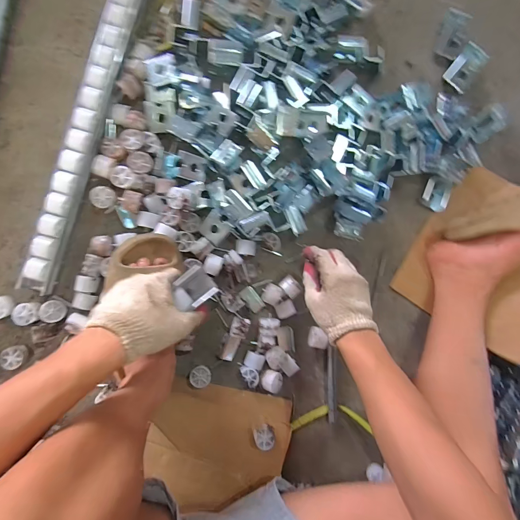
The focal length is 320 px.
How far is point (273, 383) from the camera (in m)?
0.55
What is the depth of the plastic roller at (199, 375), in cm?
55.1
